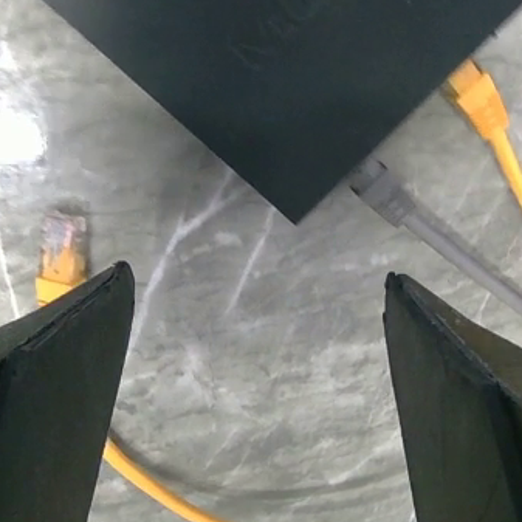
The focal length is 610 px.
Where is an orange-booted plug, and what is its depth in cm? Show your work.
Pixel: (64, 231)
Endpoints: (40, 257), (86, 263)
Apparent span = √((86 - 40)² + (263 - 257)²) = 46 px
Real span ≈ 1.4 cm
Depth = focal length · real span / apparent span = 610 · 1.4 / 46 = 18.6 cm
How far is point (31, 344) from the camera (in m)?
0.094
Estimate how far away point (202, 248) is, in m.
0.211
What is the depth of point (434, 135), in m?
0.215
